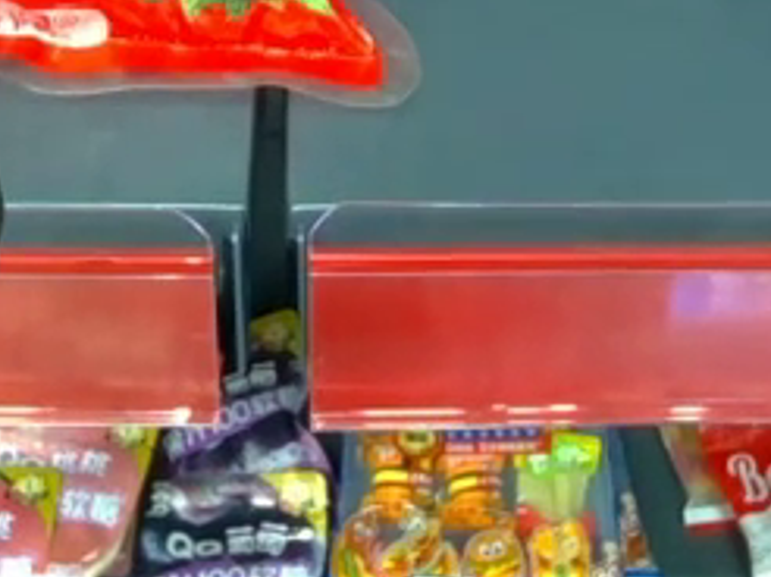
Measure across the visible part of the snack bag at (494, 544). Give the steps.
True span ≈ 15.5 cm
Edges: (340, 527), (620, 558)
Span in the image = √((620 - 340)² + (558 - 527)²) = 282 px
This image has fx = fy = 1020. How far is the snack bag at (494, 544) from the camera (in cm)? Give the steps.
Distance from the camera = focal length × true span / span in the image = 1020 × 15.5 / 282 = 56.1 cm
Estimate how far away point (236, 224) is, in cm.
21.8
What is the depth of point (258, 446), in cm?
59.9
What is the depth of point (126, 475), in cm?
59.0
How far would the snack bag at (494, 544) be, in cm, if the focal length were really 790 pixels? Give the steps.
Distance from the camera = focal length × true span / span in the image = 790 × 15.5 / 282 = 43.4 cm
